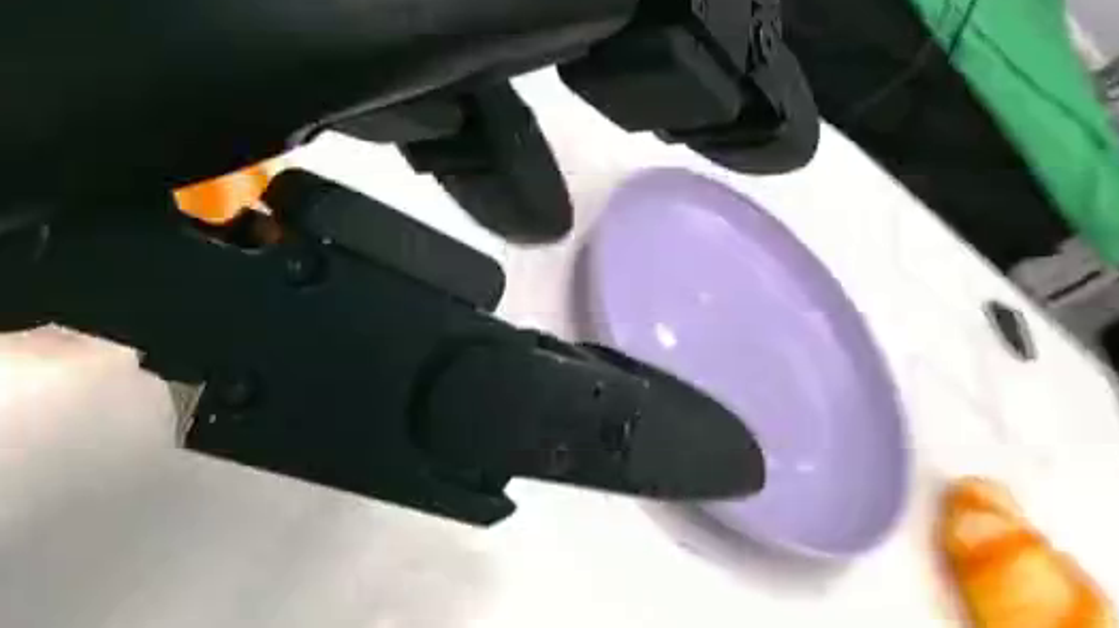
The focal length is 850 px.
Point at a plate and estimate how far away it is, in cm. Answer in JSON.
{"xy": [744, 351], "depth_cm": 41.6}
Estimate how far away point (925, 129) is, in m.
0.868
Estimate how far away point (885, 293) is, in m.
0.576
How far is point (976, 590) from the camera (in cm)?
40.9
